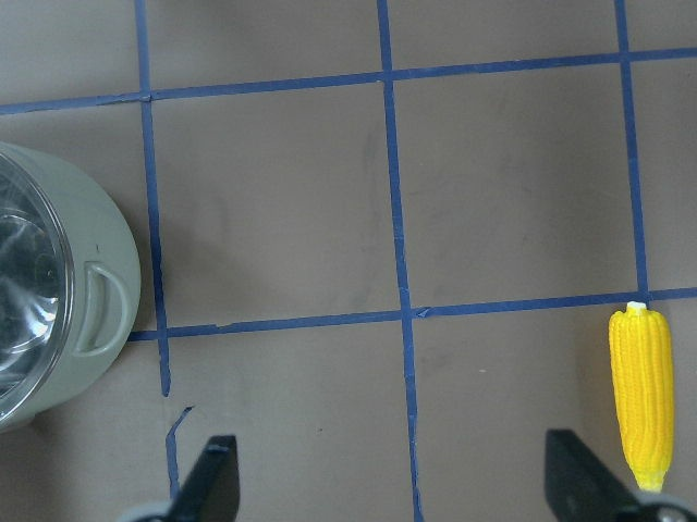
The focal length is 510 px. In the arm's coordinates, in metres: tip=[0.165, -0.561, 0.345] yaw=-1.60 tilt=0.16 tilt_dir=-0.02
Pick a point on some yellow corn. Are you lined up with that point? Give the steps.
Yellow corn: at (642, 397)
Going straight down, the gripper lands at: (367, 338)
Offset right in the image ≈ 0.252 m
Offset up in the image ≈ -0.056 m
Image right, in the arm's axes = (cos(yaw), sin(yaw)) = (cos(-1.60), sin(-1.60)) = (-0.029, -1.000)
Image up, in the arm's axes = (-sin(yaw), cos(yaw)) = (1.000, -0.029)
Move = offset right × image right + offset up × image up = 0.252 × (-0.029, -1.000) + (-0.056) × (1.000, -0.029) = (-0.063, -0.250) m
Goal = tip + move = (0.165, -0.561) + (-0.063, -0.250) = (0.102, -0.811) m
Distance to move = √((-0.063)² + (-0.250)²) = 0.258 m
Lined up (within 0.02 m)? 0.258 ≥ 0.02, so no
